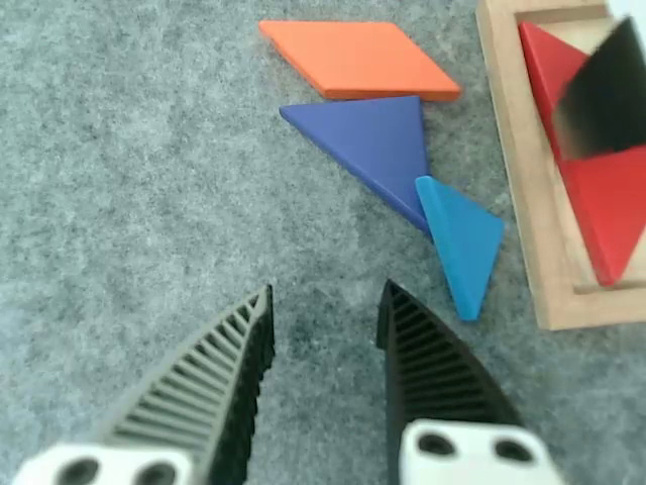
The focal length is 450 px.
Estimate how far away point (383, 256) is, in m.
0.150
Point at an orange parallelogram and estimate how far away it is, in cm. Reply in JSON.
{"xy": [358, 59], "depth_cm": 15.8}
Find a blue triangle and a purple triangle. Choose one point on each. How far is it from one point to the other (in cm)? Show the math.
Blue triangle: pixel (459, 236), depth ≈ 14.1 cm
Purple triangle: pixel (372, 141), depth ≈ 15.0 cm
Difference across the image ≈ 4.1 cm
Depth difference = 15.0 - 14.1 = 0.9 cm
Straight-line distance = √(difference across the image² + depth difference²) = √(4.1² + 0.9²) = 4.2 cm
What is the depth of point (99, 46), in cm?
16.5
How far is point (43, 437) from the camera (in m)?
0.139
